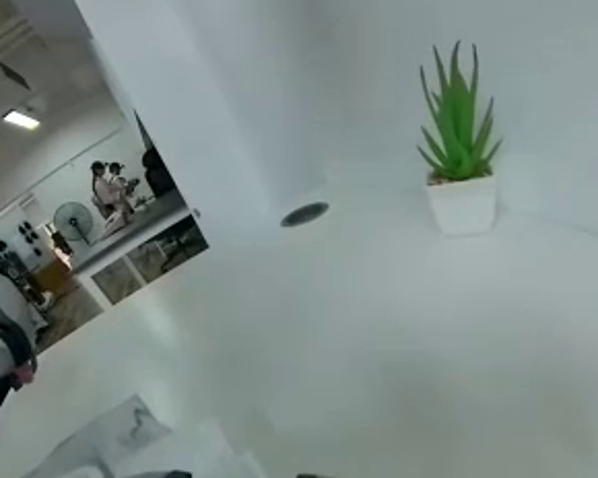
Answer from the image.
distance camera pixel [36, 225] 392.3 cm.
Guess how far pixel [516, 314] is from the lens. 16.1 cm.
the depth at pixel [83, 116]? 404.3 cm.
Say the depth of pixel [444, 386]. 13.7 cm.
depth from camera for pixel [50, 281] 364.0 cm.
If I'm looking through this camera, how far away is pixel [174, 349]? 25.2 cm.
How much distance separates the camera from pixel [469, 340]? 15.7 cm.
